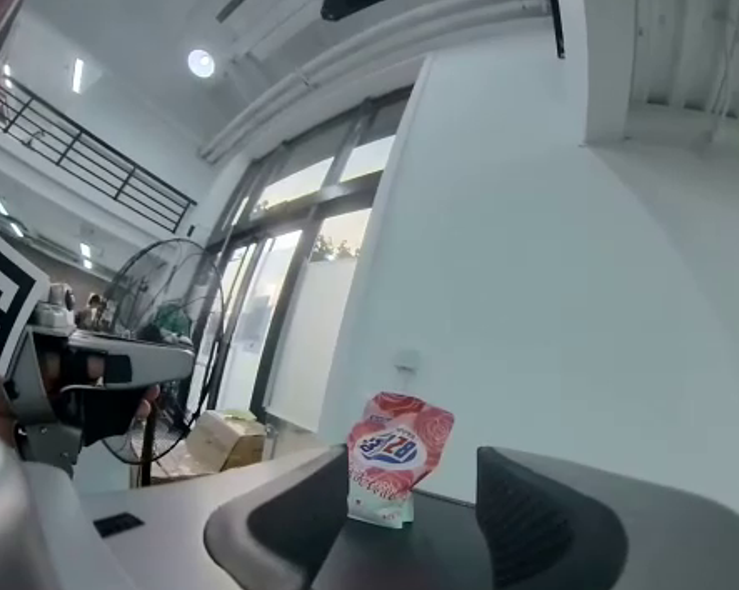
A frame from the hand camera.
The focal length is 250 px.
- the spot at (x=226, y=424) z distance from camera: 1.34 m
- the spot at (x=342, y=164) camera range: 2.71 m
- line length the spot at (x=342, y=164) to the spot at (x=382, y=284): 2.04 m
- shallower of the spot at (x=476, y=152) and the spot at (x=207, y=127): The spot at (x=476, y=152)
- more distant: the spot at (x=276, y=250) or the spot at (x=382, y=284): The spot at (x=276, y=250)
